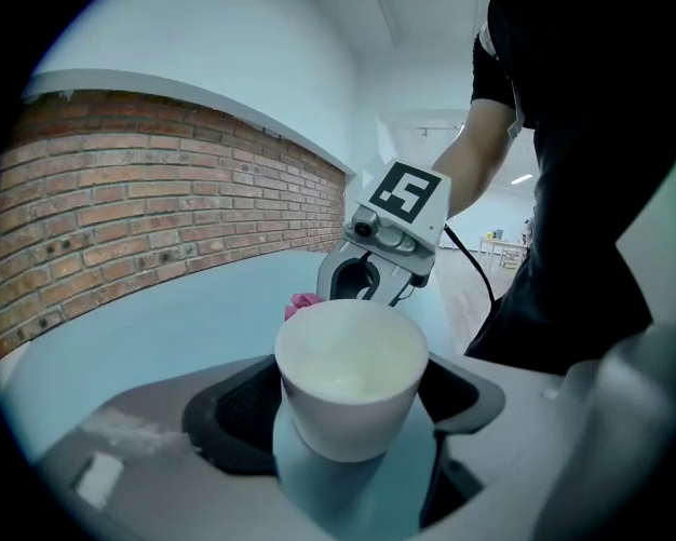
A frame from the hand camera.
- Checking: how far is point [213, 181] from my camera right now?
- 0.50 m
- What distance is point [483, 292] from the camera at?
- 1.73 m
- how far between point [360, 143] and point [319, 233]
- 0.94 m
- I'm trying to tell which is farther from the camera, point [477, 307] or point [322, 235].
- Point [477, 307]
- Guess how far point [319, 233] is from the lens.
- 1.19 m
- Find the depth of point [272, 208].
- 0.79 m
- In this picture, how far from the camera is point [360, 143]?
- 1.24 m
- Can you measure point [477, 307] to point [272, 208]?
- 2.10 m
